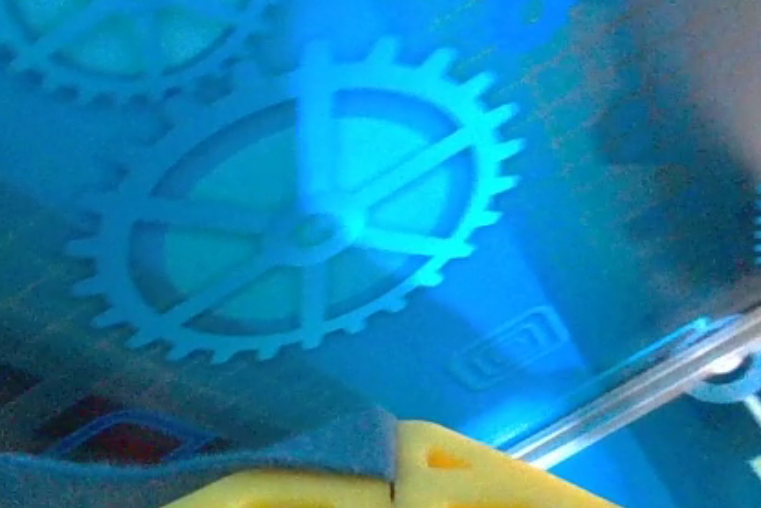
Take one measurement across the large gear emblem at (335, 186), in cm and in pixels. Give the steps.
True size: about 26.6 cm
Edge pixels: (99, 315), (485, 105)
Apparent size = sqrt((485 - 99)^2 + (315 - 105)^2) = 439 px
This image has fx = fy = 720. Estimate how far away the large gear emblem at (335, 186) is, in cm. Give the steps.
Distance = focal length * true size / apparent size = 720 * 26.6 / 439 = 43.6 cm
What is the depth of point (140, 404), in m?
0.52
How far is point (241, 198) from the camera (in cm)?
40.5
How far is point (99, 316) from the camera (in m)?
0.43
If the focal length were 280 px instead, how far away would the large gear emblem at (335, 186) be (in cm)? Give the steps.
Distance = focal length * true size / apparent size = 280 * 26.6 / 439 = 17.0 cm
